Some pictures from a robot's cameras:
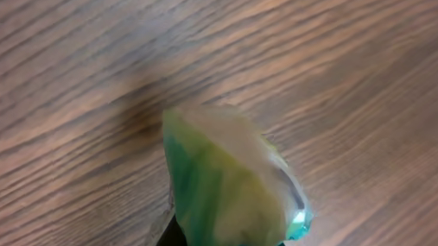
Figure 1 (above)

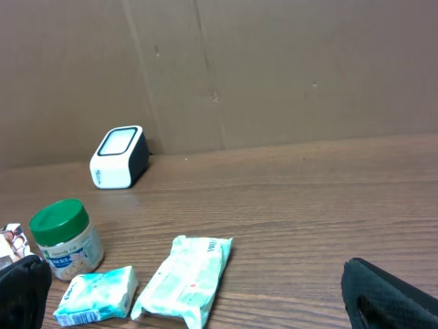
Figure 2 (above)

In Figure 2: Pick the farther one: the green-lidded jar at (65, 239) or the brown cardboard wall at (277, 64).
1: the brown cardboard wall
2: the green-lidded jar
1: the brown cardboard wall
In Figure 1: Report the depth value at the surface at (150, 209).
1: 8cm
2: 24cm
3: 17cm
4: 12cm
3: 17cm
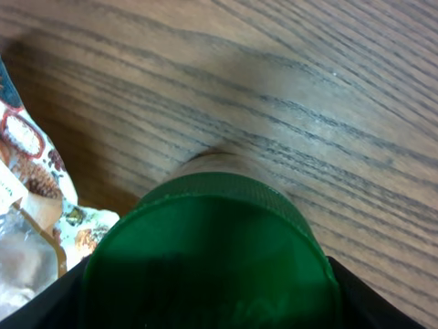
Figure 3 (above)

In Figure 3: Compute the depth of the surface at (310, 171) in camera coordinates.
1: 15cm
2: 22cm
1: 15cm
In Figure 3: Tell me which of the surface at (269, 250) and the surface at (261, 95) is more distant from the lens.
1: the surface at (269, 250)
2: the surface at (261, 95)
2: the surface at (261, 95)
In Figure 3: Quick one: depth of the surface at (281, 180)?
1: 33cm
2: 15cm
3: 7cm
2: 15cm
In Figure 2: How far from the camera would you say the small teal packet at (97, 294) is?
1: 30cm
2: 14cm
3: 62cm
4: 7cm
1: 30cm
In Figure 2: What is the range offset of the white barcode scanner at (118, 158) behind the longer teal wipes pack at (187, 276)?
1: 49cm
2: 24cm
2: 24cm
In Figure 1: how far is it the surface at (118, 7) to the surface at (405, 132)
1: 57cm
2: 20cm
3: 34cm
2: 20cm
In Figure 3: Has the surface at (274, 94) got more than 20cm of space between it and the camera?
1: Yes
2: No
2: No
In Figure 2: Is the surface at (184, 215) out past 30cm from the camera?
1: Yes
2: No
1: Yes
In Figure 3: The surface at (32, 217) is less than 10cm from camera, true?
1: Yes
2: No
2: No
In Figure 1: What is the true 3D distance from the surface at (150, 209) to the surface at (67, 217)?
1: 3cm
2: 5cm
2: 5cm
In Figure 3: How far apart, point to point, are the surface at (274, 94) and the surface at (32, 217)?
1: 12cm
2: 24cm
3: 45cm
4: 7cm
1: 12cm
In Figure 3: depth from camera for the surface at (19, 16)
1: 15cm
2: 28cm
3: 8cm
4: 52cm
1: 15cm
